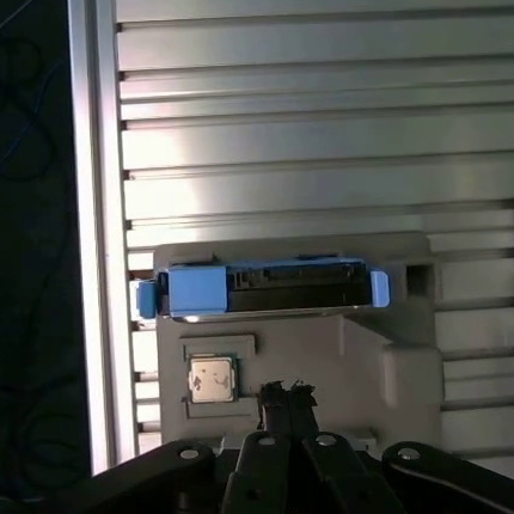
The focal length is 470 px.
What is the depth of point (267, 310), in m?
0.218
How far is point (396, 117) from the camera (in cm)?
37.8
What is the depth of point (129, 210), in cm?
37.0
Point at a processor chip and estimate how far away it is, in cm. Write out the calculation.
Pixel: (212, 373)
Edge pixels: (212, 356), (212, 402)
Apparent size = 402 − 356 = 46 px
True size ≈ 3.4 cm
Depth = focal length × true size / apparent size = 470 × 3.4 / 46 = 34.7 cm
